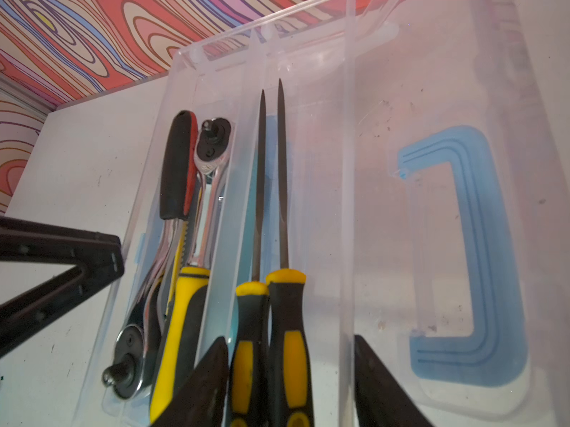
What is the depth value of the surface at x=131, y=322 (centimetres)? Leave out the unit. 13.9
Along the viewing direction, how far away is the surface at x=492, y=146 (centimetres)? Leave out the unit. 22.9
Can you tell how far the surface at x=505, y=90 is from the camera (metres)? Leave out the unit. 0.239
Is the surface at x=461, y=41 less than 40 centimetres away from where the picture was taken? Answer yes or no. yes
